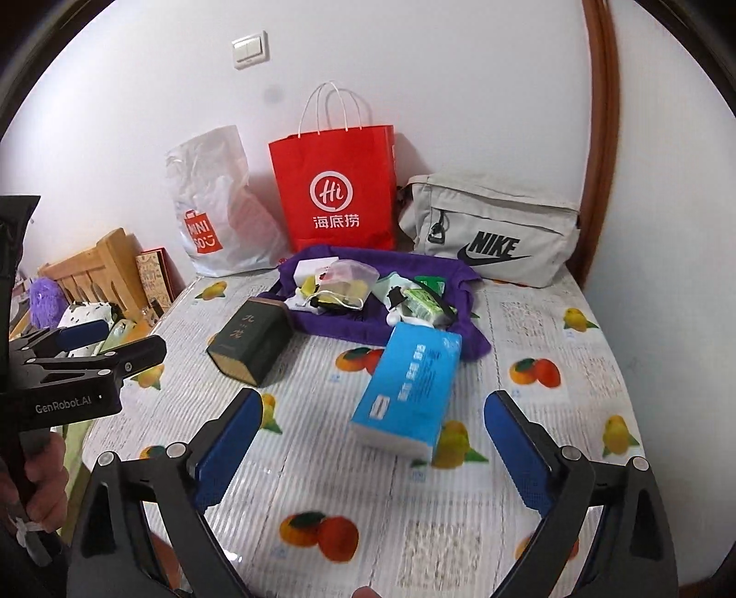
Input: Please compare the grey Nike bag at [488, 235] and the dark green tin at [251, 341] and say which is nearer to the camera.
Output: the dark green tin
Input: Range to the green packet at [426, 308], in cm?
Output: about 39.8cm
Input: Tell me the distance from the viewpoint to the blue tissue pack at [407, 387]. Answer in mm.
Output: about 291mm
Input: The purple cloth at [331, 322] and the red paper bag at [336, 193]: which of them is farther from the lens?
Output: the red paper bag
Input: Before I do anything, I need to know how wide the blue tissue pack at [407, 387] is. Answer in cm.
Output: about 8.9cm
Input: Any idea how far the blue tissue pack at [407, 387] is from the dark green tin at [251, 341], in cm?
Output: about 21.3cm
